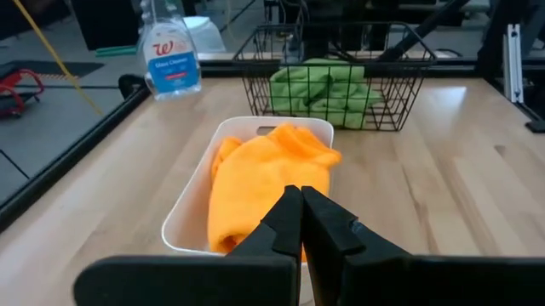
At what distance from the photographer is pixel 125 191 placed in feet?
1.226

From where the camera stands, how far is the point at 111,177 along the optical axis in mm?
399

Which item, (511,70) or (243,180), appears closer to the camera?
(243,180)

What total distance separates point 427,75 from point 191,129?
51.2 centimetres

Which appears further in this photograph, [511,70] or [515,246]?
[511,70]

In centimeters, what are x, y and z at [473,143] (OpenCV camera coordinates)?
(30.0, -1.9, 41.2)

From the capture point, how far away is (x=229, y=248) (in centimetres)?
20.8

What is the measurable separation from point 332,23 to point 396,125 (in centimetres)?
27.3

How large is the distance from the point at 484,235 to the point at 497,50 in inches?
17.63

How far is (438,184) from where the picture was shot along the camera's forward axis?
1.145 feet

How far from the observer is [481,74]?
57.8 cm

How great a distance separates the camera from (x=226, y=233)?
0.197m

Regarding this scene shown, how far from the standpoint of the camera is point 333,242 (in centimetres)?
6.5

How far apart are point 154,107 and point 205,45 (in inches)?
75.15

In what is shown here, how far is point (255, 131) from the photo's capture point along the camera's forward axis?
34.3 centimetres

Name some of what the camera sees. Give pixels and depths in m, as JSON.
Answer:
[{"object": "white tub", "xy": [192, 204], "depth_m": 0.262}]

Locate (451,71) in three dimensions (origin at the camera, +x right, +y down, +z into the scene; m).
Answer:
(0.383, -0.182, 0.591)

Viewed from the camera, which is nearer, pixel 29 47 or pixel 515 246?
pixel 515 246
